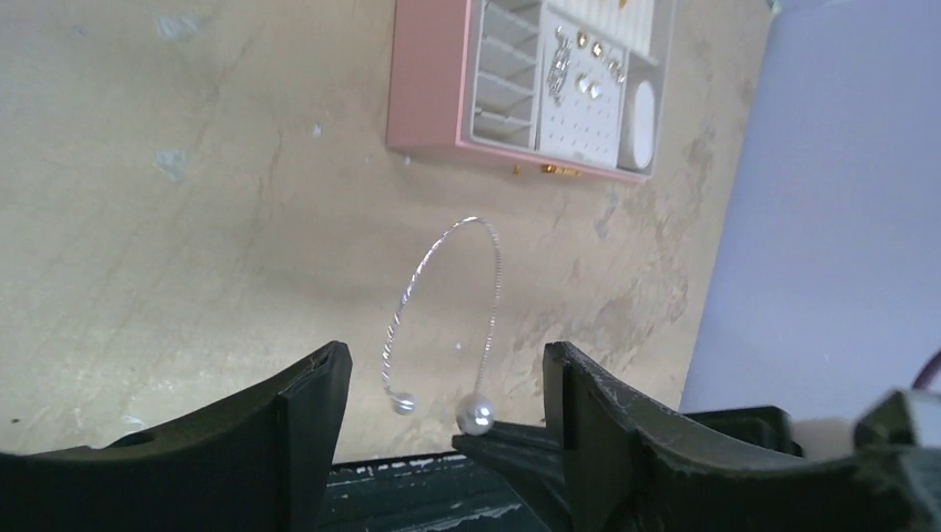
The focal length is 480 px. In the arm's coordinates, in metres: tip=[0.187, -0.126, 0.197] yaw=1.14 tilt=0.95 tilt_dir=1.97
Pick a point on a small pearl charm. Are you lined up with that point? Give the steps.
Small pearl charm: pixel (475, 407)
Spot straight below the gripper: (243, 268)
Error right in the image ≈ 0.029 m
Error up in the image ≈ -0.036 m
Image right, in the arm's axes = (cos(yaw), sin(yaw)) = (cos(1.14), sin(1.14)) = (0.418, 0.909)
Image up, in the arm's axes = (-sin(yaw), cos(yaw)) = (-0.909, 0.418)
Move = error right × image right + error up × image up = 0.029 × (0.418, 0.909) + (-0.036) × (-0.909, 0.418) = (0.045, 0.011) m
Target = tip + move = (0.187, -0.126) + (0.045, 0.011) = (0.232, -0.115) m
Length of the move = √(0.045² + 0.011²) = 0.046 m
Lined up (within 0.02 m)? 0.046 ≥ 0.02, so no
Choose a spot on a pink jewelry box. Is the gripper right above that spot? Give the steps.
Pink jewelry box: pixel (482, 111)
Spot straight below the gripper: (243, 268)
Error right in the image ≈ 0.118 m
Error up in the image ≈ 0.094 m
Image right, in the arm's axes = (cos(yaw), sin(yaw)) = (cos(1.14), sin(1.14)) = (0.418, 0.909)
Image up, in the arm's axes = (-sin(yaw), cos(yaw)) = (-0.909, 0.418)
Move = error right × image right + error up × image up = 0.118 × (0.418, 0.909) + 0.094 × (-0.909, 0.418) = (-0.036, 0.147) m
Target = tip + move = (0.187, -0.126) + (-0.036, 0.147) = (0.151, 0.021) m
Length of the move = √((-0.036)² + 0.147²) = 0.151 m
Lined up (within 0.02 m)? 0.151 ≥ 0.02, so no
